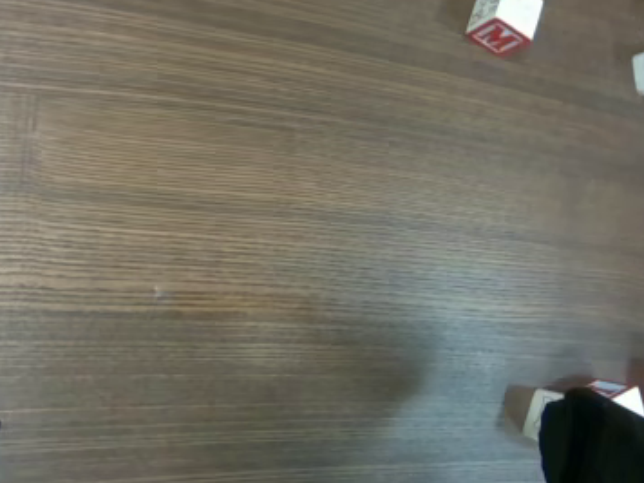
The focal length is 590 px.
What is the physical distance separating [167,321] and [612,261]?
308 mm

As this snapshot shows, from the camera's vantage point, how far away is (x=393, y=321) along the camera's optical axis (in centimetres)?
34.5

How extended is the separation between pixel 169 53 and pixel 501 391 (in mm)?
280

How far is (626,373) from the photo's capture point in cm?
41.9

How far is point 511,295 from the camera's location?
15.07 inches

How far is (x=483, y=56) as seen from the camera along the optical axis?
38.8cm

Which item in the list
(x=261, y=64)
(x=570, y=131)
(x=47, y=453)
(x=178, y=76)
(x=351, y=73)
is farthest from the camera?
(x=570, y=131)

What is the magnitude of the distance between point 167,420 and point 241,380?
42 millimetres

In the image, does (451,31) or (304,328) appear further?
(451,31)

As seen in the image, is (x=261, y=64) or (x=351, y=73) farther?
(x=351, y=73)

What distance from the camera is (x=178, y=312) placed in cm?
29.3

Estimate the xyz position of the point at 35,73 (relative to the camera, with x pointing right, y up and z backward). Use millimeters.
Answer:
(-140, 82, -271)

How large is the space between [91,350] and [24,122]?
114mm

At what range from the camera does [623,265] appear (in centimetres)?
42.6

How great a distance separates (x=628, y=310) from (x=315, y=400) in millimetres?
242

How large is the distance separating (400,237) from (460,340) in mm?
73

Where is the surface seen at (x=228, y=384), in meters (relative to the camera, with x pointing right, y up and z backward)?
(-0.048, -0.073, -0.302)

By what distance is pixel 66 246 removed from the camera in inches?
10.73

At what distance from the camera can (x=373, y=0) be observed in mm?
356

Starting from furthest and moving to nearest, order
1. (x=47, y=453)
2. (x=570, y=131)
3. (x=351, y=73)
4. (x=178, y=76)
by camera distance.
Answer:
(x=570, y=131) > (x=351, y=73) > (x=178, y=76) > (x=47, y=453)

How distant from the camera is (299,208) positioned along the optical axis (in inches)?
12.80

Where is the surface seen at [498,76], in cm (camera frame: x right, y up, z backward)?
(11.5, 10.9, -39.2)

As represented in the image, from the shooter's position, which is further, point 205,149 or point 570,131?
point 570,131
